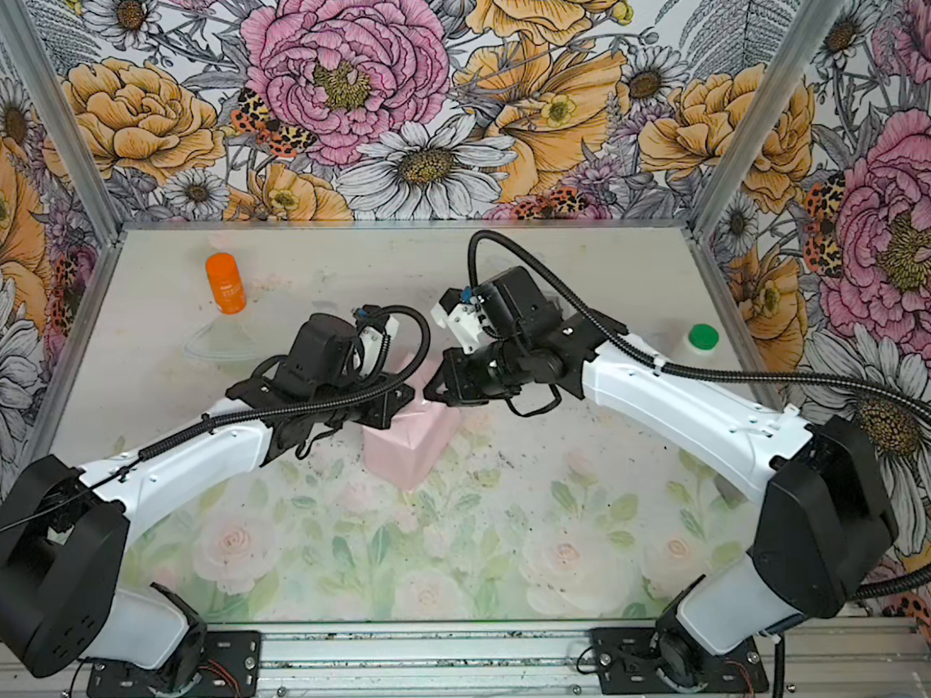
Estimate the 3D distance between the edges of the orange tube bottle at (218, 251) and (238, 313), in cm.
11.6
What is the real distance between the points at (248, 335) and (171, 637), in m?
0.52
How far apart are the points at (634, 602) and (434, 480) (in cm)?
29.8
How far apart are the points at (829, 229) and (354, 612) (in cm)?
88.3
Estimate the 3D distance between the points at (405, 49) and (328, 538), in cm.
75.3
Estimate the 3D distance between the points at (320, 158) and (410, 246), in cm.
24.4
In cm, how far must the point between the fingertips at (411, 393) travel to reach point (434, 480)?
15.5
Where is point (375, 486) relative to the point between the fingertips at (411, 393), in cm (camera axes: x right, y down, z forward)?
-5.0, 14.4, 5.3
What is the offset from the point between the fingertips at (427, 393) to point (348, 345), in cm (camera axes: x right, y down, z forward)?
-9.7, -7.8, -14.1
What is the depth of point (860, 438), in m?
0.46
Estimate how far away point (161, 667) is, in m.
0.63
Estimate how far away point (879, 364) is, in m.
0.84
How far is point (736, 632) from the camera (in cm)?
59.2
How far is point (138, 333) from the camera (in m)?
1.09
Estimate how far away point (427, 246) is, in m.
1.23
